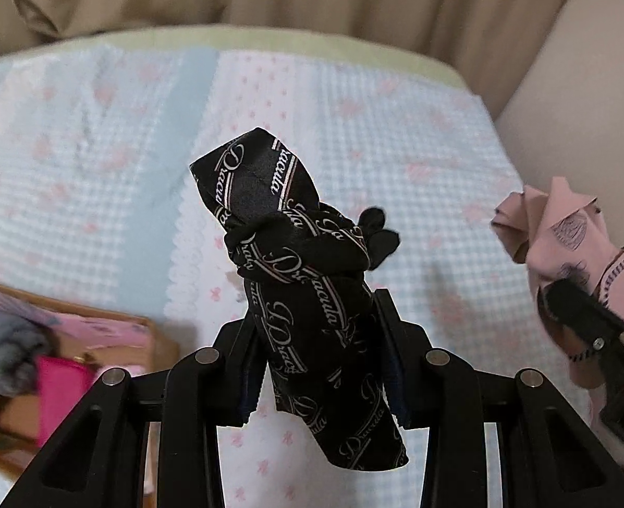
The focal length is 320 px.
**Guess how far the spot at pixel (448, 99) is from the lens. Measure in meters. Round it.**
0.60 meters

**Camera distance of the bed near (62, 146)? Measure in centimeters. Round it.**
36 centimeters

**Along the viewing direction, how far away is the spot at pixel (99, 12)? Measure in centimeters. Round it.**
42 centimeters

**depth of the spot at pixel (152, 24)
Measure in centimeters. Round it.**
51 centimeters

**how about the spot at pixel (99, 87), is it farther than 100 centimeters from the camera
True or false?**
false

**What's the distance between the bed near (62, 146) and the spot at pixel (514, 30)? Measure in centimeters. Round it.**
93 centimeters

